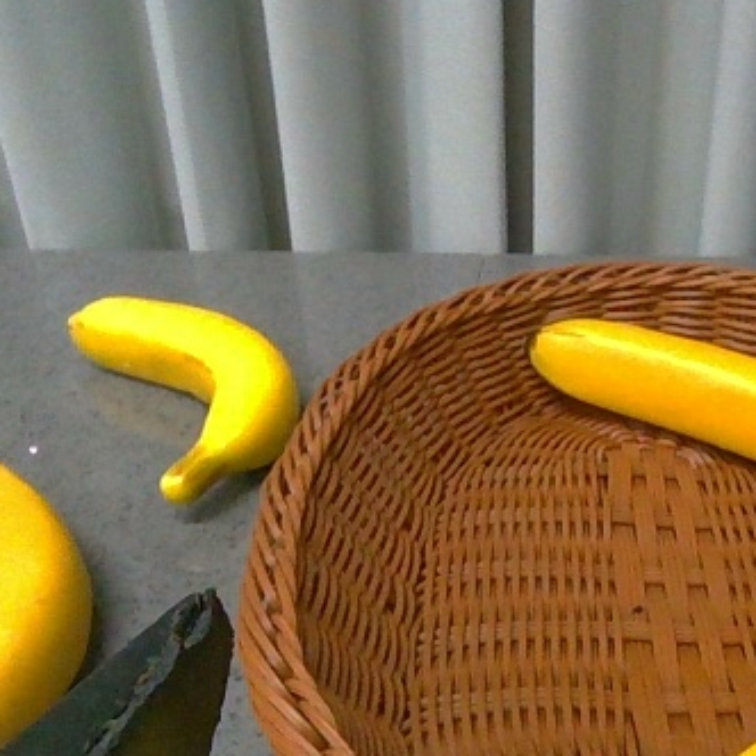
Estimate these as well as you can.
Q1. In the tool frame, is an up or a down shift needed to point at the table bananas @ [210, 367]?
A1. down

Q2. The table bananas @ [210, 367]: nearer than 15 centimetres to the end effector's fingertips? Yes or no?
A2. no

